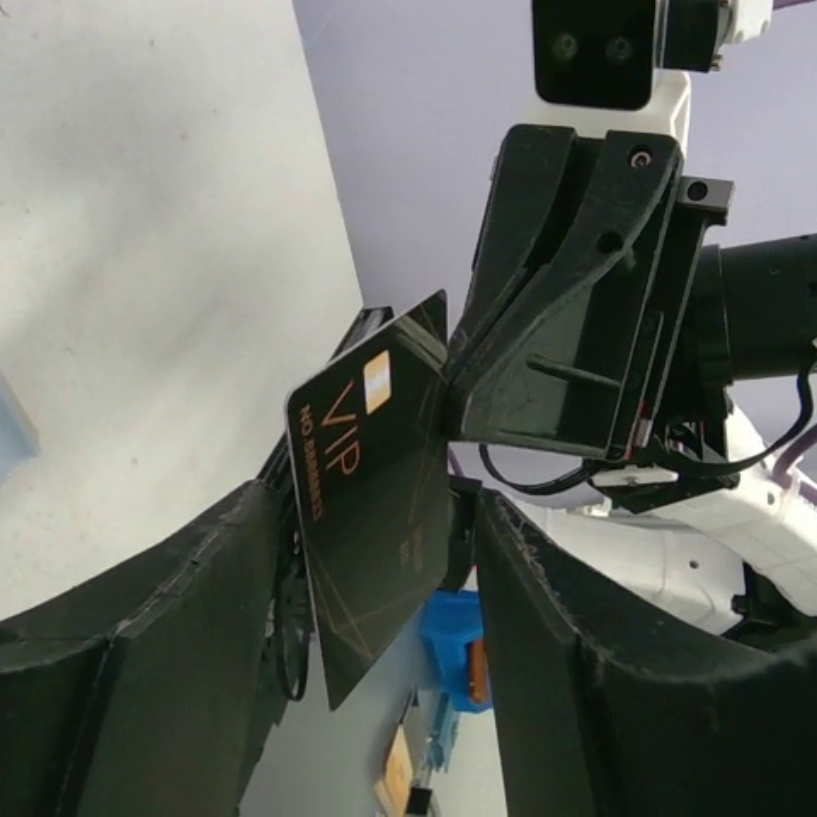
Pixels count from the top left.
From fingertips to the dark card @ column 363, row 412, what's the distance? 18 mm
